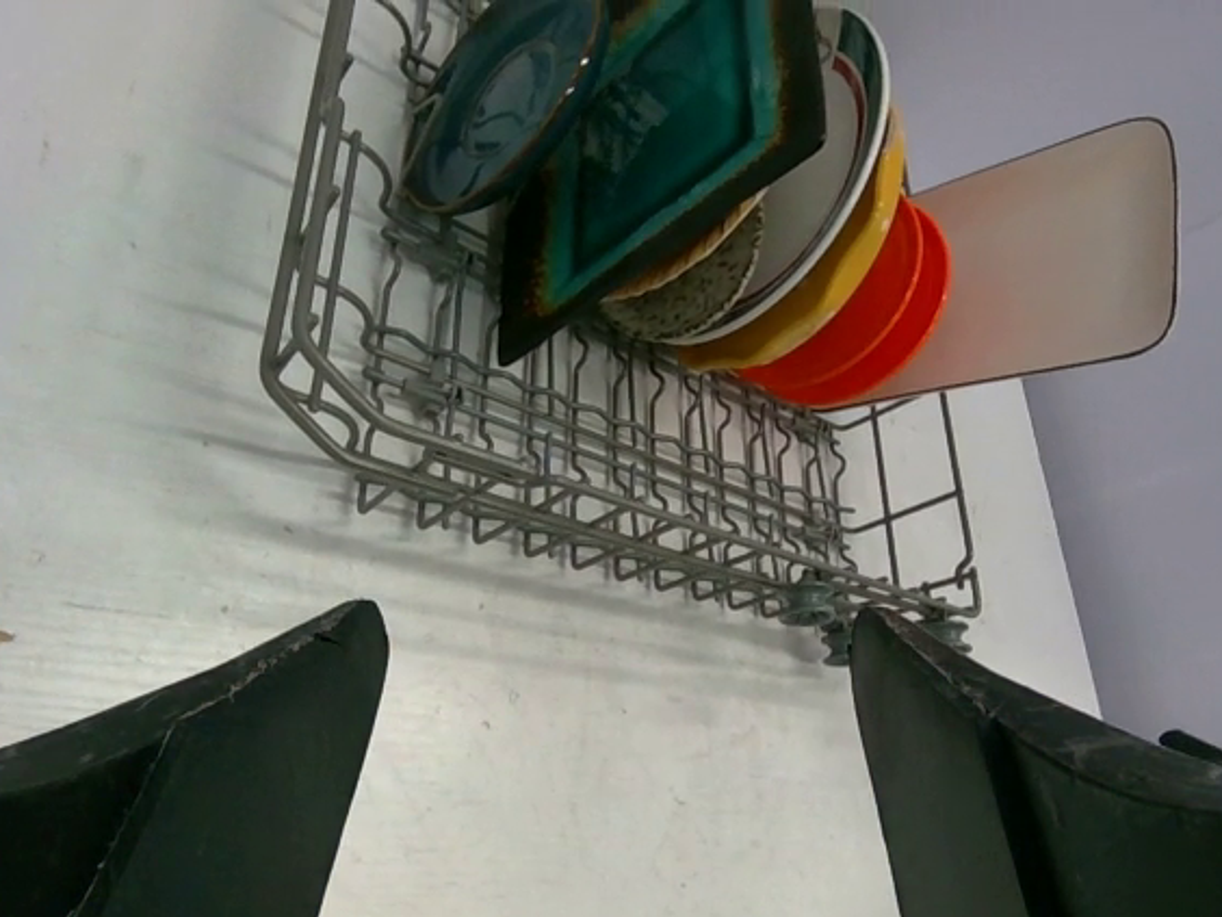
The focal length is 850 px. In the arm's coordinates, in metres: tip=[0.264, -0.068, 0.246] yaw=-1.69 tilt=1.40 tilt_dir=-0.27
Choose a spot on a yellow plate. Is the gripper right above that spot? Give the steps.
Yellow plate: at (770, 337)
Spot straight below the gripper: (214, 787)
Gap right in the image ≈ 0.193 m
Gap up in the image ≈ 0.238 m
Image right, in the arm's axes = (cos(yaw), sin(yaw)) = (cos(-1.69), sin(-1.69)) = (-0.119, -0.993)
Image up, in the arm's axes = (-sin(yaw), cos(yaw)) = (0.993, -0.119)
Move = gap right * image right + gap up * image up = 0.193 * (-0.119, -0.993) + 0.238 * (0.993, -0.119) = (0.213, -0.220) m
New position = tip + move = (0.264, -0.068) + (0.213, -0.220) = (0.477, -0.288) m
Length of the move = sqrt(0.213^2 + (-0.220)^2) = 0.306 m
Lined up (within 0.02 m)? 0.306 >= 0.02, so no
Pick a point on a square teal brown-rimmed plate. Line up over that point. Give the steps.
Square teal brown-rimmed plate: at (707, 107)
Spot straight below the gripper: (214, 787)
Gap right in the image ≈ 0.105 m
Gap up in the image ≈ 0.296 m
Image right, in the arm's axes = (cos(yaw), sin(yaw)) = (cos(-1.69), sin(-1.69)) = (-0.119, -0.993)
Image up, in the arm's axes = (-sin(yaw), cos(yaw)) = (0.993, -0.119)
Move = gap right * image right + gap up * image up = 0.105 * (-0.119, -0.993) + 0.296 * (0.993, -0.119) = (0.281, -0.139) m
New position = tip + move = (0.264, -0.068) + (0.281, -0.139) = (0.545, -0.207) m
Length of the move = sqrt(0.281^2 + (-0.139)^2) = 0.313 m
Lined up to begin with (within 0.02 m)? 0.313 >= 0.02, so no
